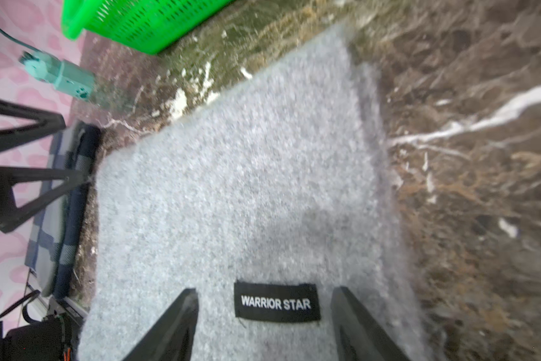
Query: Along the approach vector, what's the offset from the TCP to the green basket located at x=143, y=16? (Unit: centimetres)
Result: Around 23 centimetres forward.
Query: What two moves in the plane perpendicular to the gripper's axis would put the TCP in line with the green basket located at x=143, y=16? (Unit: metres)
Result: It's 0.14 metres left and 0.13 metres up in the gripper's frame.
